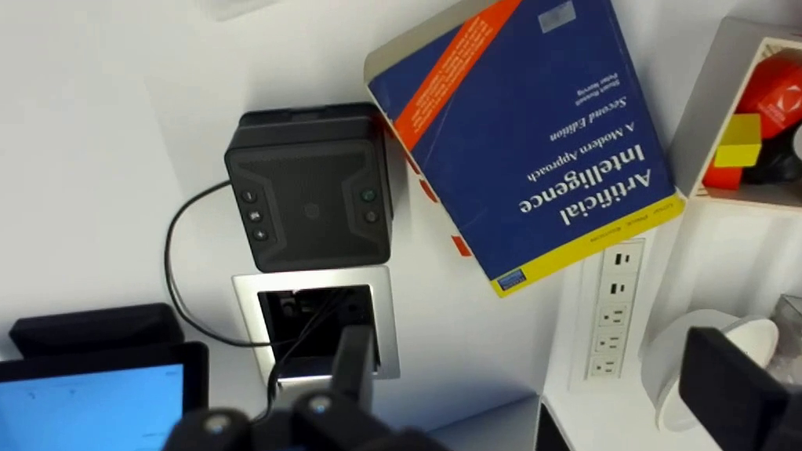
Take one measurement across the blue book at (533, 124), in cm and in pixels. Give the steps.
Real size ~ 18.4 cm
Edge pixels: (421, 177), (636, 77)
Size in pixels = sqrt((636 - 421)**2 + (177 - 77)**2) = 237 px
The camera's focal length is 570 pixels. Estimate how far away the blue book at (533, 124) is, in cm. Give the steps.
Distance from the camera = focal length * real size / size in pixels = 570 * 18.4 / 237 = 44.3 cm
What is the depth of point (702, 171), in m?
0.472
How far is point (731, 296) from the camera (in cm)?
61.5
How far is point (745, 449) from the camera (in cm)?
13.0
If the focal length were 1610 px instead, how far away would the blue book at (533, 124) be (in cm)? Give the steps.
Distance from the camera = focal length * real size / size in pixels = 1610 * 18.4 / 237 = 125.0 cm
